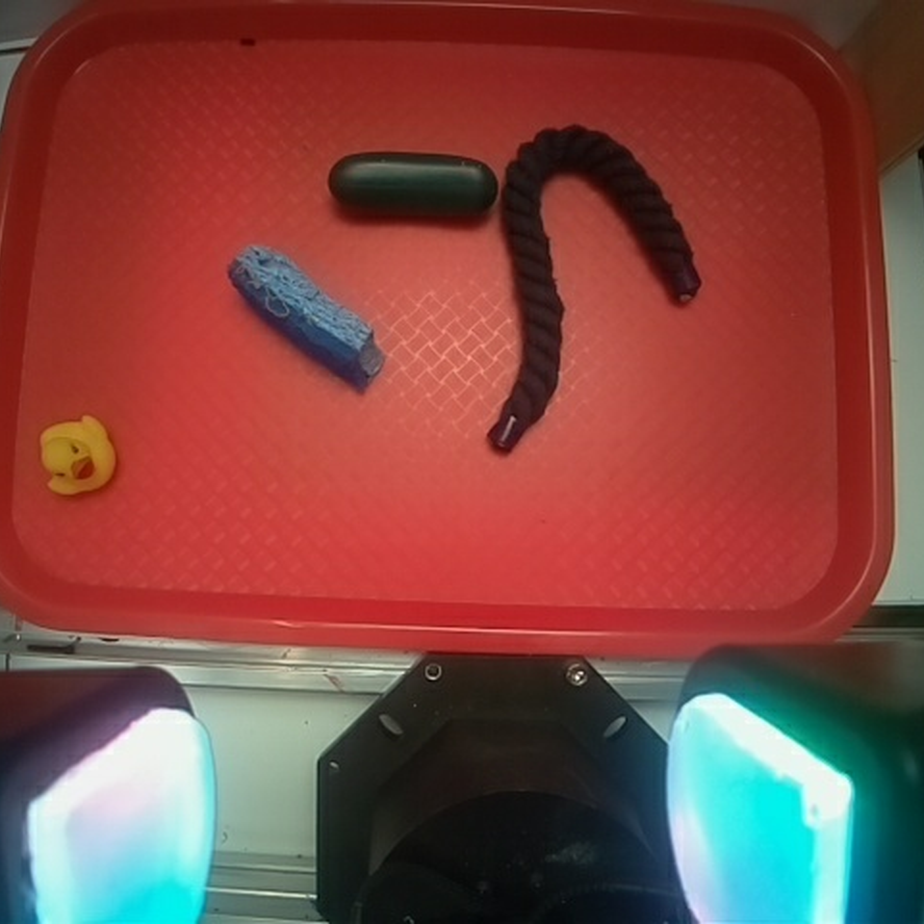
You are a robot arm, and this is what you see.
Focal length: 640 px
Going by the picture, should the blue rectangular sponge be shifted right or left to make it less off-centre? Right
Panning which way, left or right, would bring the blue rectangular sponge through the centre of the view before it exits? Left
